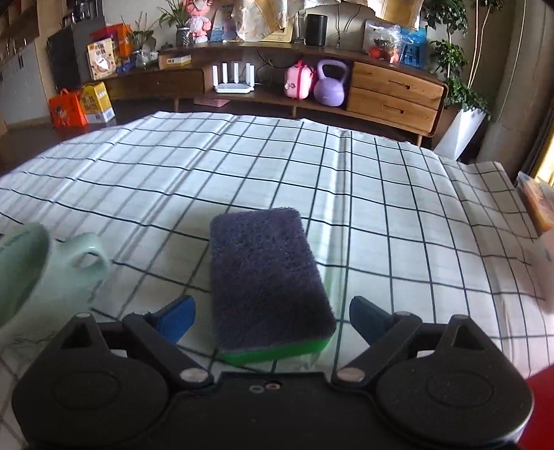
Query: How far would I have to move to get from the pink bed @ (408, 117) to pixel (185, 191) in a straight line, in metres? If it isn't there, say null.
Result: null
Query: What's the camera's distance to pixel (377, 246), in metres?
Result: 0.22
